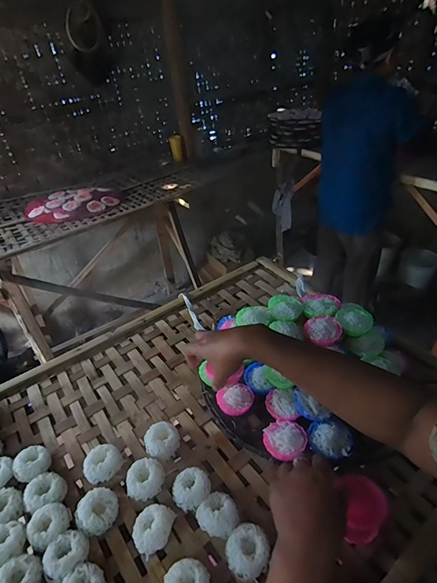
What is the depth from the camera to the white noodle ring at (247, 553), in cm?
41.6
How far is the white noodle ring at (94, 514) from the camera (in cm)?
45.9
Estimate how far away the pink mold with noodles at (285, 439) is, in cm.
51.5
